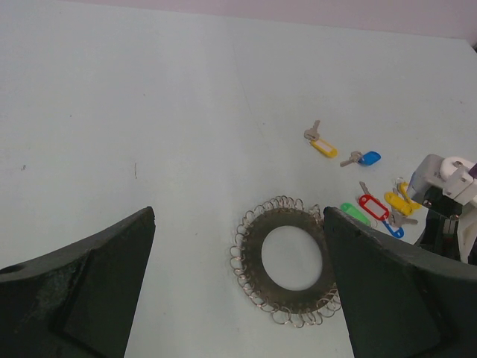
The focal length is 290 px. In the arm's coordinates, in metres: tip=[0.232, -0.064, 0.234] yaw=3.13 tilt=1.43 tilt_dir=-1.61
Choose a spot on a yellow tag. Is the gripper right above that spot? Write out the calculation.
Yellow tag: pixel (323, 147)
Spot straight below the gripper: (205, 294)
Gap right in the picture ≈ 0.180 m
Gap up in the picture ≈ 0.233 m
Picture right, in the arm's axes = (cos(yaw), sin(yaw)) = (cos(3.13), sin(3.13)) = (-1.000, 0.012)
Picture up, in the arm's axes = (-sin(yaw), cos(yaw)) = (-0.012, -1.000)
Move = gap right × picture right + gap up × picture up = 0.180 × (-1.000, 0.012) + 0.233 × (-0.012, -1.000) = (-0.183, -0.231) m
New position = tip + move = (0.232, -0.064) + (-0.183, -0.231) = (0.049, -0.295) m
Length of the move = √((-0.183)² + (-0.231)²) = 0.295 m
Lined up (within 0.02 m)? 0.295 ≥ 0.02, so no
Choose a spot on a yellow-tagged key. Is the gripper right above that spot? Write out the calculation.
Yellow-tagged key: pixel (393, 199)
Spot straight below the gripper: (205, 294)
Gap right in the picture ≈ 0.287 m
Gap up in the picture ≈ 0.149 m
Picture right, in the arm's axes = (cos(yaw), sin(yaw)) = (cos(3.13), sin(3.13)) = (-1.000, 0.012)
Picture up, in the arm's axes = (-sin(yaw), cos(yaw)) = (-0.012, -1.000)
Move = gap right × picture right + gap up × picture up = 0.287 × (-1.000, 0.012) + 0.149 × (-0.012, -1.000) = (-0.289, -0.146) m
New position = tip + move = (0.232, -0.064) + (-0.289, -0.146) = (-0.057, -0.210) m
Length of the move = √((-0.289)² + (-0.146)²) = 0.324 m
Lined up (within 0.02 m)? 0.324 ≥ 0.02, so no
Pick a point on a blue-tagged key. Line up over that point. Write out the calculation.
Blue-tagged key: pixel (370, 158)
Spot straight below the gripper: (205, 294)
Gap right in the picture ≈ 0.260 m
Gap up in the picture ≈ 0.220 m
Picture right, in the arm's axes = (cos(yaw), sin(yaw)) = (cos(3.13), sin(3.13)) = (-1.000, 0.012)
Picture up, in the arm's axes = (-sin(yaw), cos(yaw)) = (-0.012, -1.000)
Move = gap right × picture right + gap up × picture up = 0.260 × (-1.000, 0.012) + 0.220 × (-0.012, -1.000) = (-0.263, -0.217) m
New position = tip + move = (0.232, -0.064) + (-0.263, -0.217) = (-0.031, -0.281) m
Length of the move = √((-0.263)² + (-0.217)²) = 0.341 m
Lined up to begin with (within 0.02 m)? 0.341 ≥ 0.02, so no
